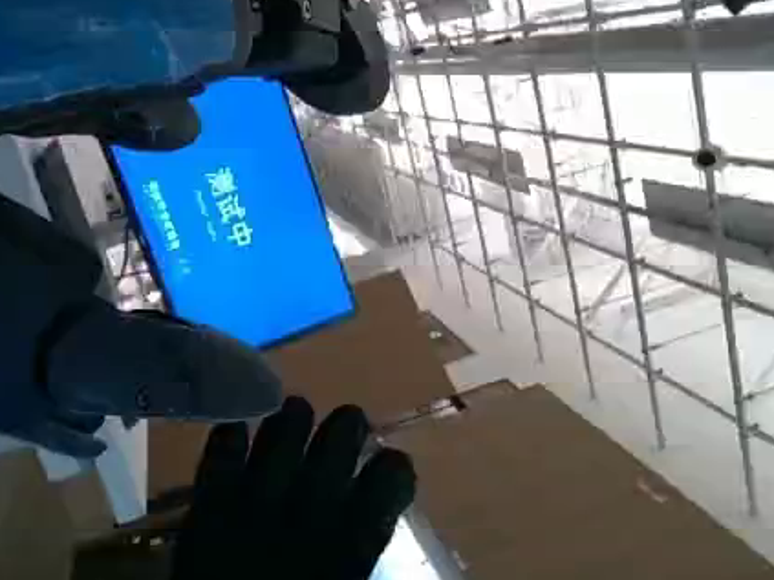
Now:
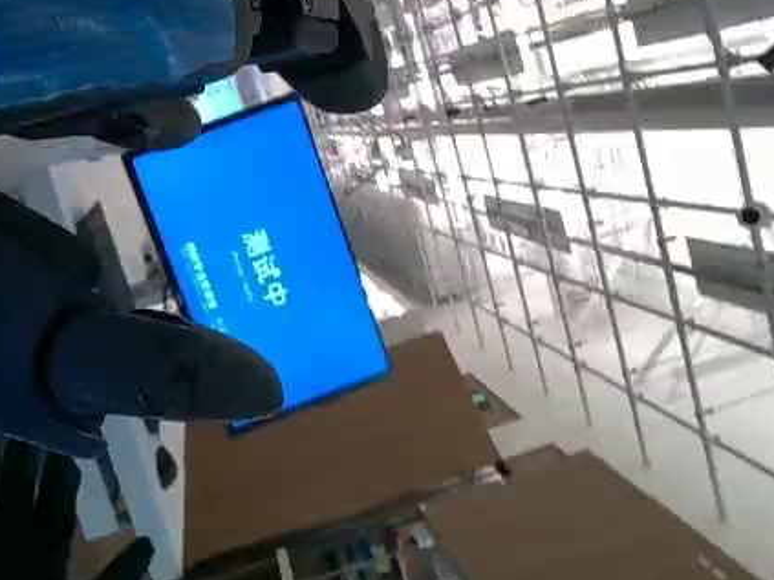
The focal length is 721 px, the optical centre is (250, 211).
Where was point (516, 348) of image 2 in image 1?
[473, 286]
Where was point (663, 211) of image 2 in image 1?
[621, 153]
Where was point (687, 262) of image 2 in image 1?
[641, 203]
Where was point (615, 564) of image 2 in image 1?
[561, 490]
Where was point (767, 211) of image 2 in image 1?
[722, 153]
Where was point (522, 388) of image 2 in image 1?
[477, 325]
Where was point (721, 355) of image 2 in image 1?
[669, 293]
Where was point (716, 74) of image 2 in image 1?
[681, 16]
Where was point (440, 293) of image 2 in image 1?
[400, 232]
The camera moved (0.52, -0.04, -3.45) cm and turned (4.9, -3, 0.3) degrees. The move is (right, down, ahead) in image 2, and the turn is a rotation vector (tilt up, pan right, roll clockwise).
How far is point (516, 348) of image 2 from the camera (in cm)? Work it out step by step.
Same point in image 1: (473, 286)
Lens distortion: small
Corrected for the turn = (473, 286) rotated by (-4.9, 3, -0.3) degrees = (519, 350)
Disparity in x = 519 - 516 = 3 px, too small to triangulate
Estimated depth ≈ 505.4 cm
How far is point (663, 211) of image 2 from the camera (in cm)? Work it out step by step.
Same point in image 1: (621, 153)
Lens distortion: small
Corrected for the turn = (621, 153) rotated by (-4.9, 3, -0.3) degrees = (669, 212)
Disparity in x = 669 - 663 = 6 px, too small to triangulate
Estimated depth ≈ 352.2 cm
